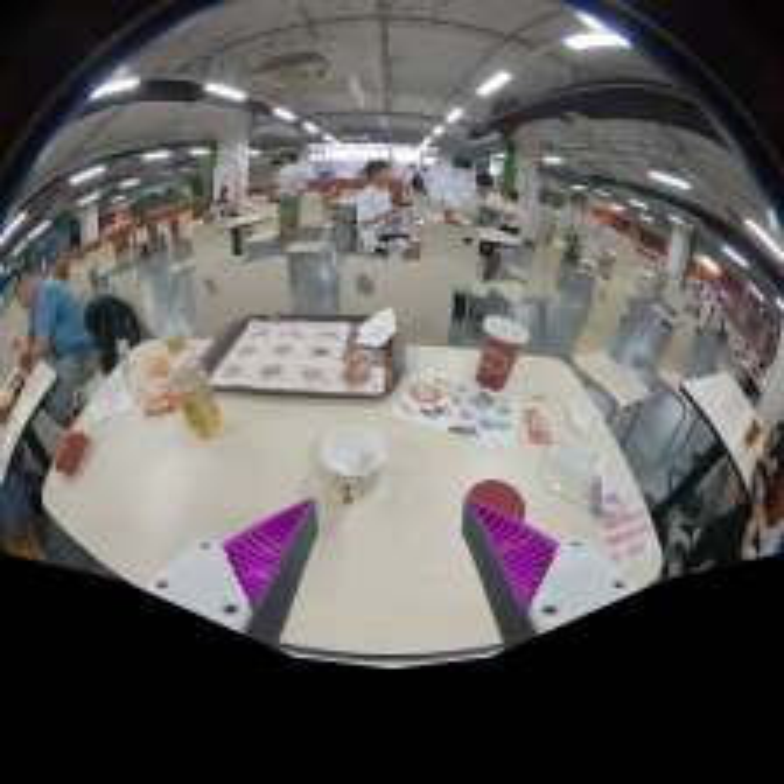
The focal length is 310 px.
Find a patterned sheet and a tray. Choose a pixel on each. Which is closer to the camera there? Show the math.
Patterned sheet: pixel (456, 404), depth ≈ 54.3 cm
Tray: pixel (299, 355), depth ≈ 61.0 cm
Depths: 54.3 < 61.0
Closer to the camera: patterned sheet
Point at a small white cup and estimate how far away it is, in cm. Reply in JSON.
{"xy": [351, 460], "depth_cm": 41.8}
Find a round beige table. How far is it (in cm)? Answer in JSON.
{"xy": [386, 526], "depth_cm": 35.4}
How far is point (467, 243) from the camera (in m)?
1.613
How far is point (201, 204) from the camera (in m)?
4.579
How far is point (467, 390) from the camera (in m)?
0.577
